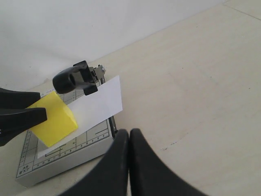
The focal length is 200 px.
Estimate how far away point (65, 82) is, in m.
0.187
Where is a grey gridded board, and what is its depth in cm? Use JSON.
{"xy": [69, 153], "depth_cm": 32.9}
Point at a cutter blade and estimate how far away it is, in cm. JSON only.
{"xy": [75, 79], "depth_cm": 20.7}
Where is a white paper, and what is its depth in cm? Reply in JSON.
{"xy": [100, 102], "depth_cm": 40.1}
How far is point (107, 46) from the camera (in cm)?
61.4
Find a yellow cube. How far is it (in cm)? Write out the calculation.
Location: (55, 118)
Endpoints: (37, 101), (63, 138)
Size in pixels = √((63 - 37)² + (138 - 101)²) = 45 px
Real size ≈ 8.0 cm
Distance = focal length × real size / size in pixels = 200 × 8.0 / 45 = 35.6 cm
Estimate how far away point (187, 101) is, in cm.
36.8
